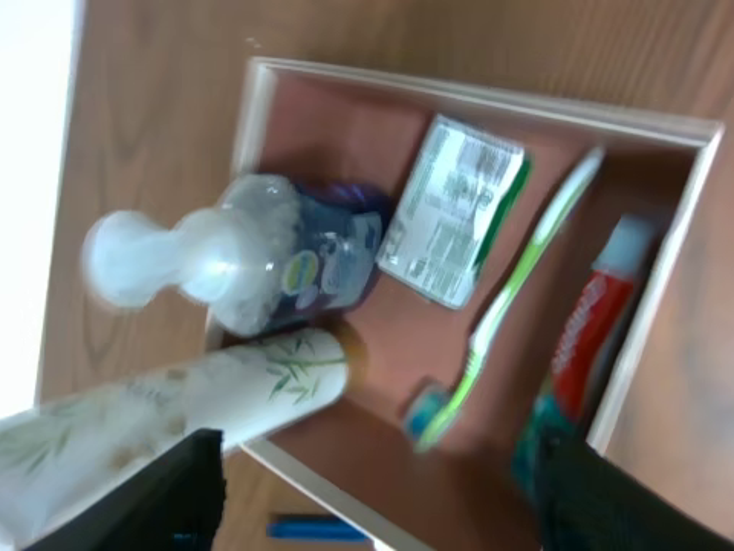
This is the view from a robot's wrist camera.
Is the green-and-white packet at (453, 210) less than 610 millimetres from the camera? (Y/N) Y.
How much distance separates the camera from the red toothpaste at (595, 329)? Roughly 8.7 inches.
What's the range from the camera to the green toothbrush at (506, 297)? Roughly 10.2 inches.
